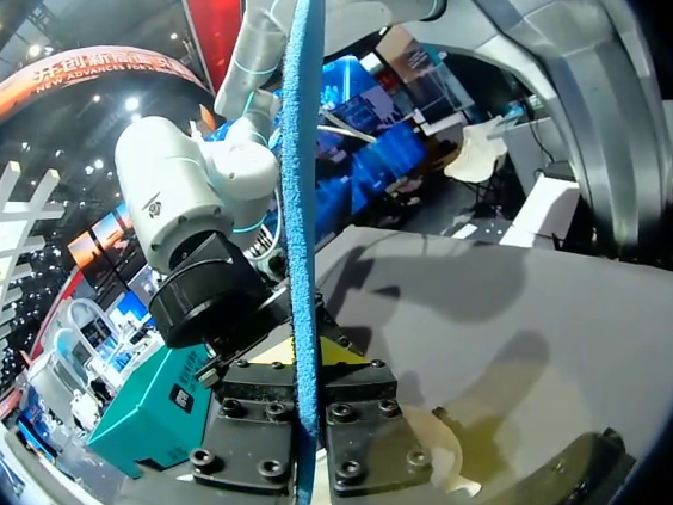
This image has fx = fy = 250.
farther-by point (464, 246) vs point (249, 168): 0.106 metres
excess range of point (155, 377) relative to point (179, 251): 0.162 metres
point (499, 81) distance from point (155, 377): 1.466 metres
point (350, 445) camera depth: 0.054 metres
point (350, 445) to point (357, 202) straight line: 2.559 metres
